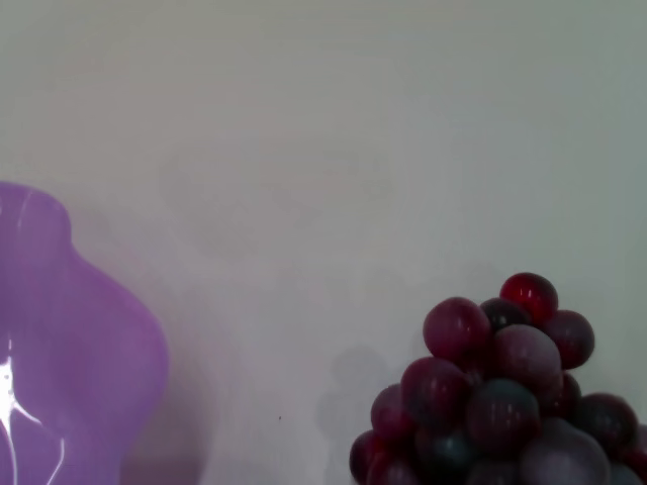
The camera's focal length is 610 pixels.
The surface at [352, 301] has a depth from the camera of 24.7 cm.
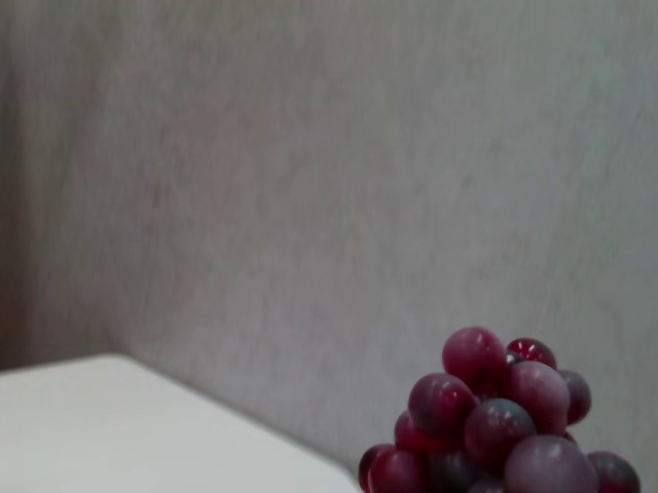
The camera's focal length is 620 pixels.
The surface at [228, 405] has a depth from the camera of 81.1 cm.
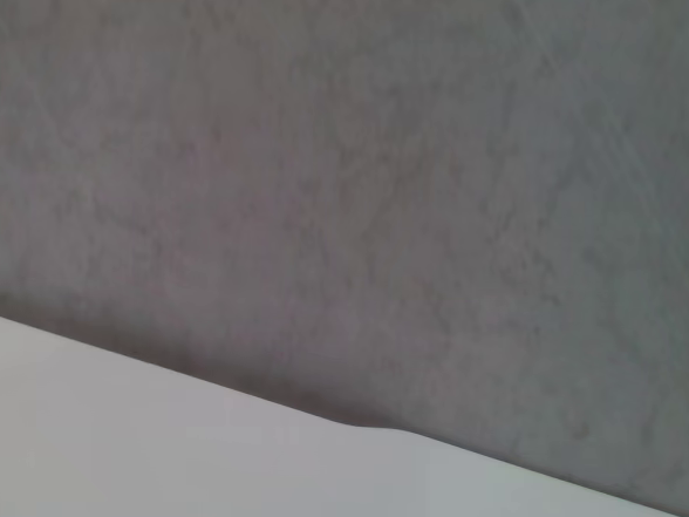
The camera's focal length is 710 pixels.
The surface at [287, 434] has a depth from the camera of 50.4 cm.
